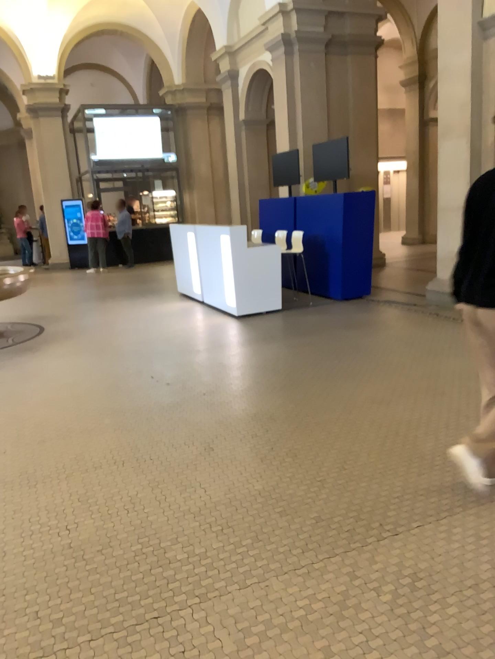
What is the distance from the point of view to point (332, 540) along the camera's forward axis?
2352mm

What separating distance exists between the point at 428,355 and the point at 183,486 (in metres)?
2.78

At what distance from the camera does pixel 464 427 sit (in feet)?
11.0

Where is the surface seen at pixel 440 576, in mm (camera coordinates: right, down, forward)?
(726, 942, 2094)

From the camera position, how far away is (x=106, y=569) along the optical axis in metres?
2.26

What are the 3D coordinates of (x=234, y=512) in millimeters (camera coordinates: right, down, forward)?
(-65, 871, 2611)

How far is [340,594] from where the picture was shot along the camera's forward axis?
2.03 meters

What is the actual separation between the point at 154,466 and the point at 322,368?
79.2 inches

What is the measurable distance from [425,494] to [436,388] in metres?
1.52

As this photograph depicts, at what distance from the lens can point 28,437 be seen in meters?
3.66

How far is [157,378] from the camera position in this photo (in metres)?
4.73

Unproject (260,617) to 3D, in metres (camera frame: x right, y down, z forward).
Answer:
(0.04, 1.02, 1.94)

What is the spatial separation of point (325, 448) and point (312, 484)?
43cm

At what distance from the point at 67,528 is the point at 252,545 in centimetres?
89

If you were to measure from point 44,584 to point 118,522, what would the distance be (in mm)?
452

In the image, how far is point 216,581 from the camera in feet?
7.02

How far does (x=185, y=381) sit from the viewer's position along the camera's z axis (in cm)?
463

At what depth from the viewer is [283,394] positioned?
13.7 ft
